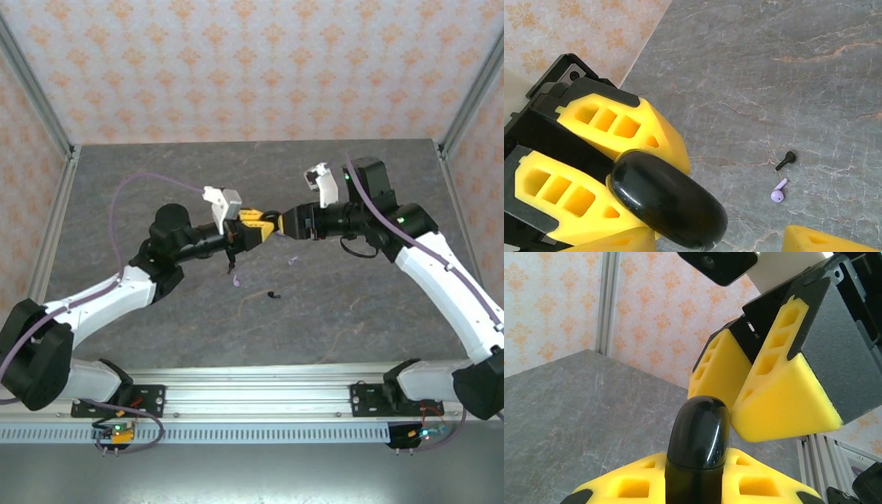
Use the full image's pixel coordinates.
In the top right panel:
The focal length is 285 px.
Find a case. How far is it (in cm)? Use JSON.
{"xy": [668, 199], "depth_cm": 9.4}
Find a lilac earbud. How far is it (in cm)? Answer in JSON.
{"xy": [779, 192], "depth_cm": 36.7}
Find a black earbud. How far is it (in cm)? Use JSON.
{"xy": [786, 159], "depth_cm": 37.3}
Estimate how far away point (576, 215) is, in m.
0.11
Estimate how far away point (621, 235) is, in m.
0.08
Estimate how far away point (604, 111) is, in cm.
12.9
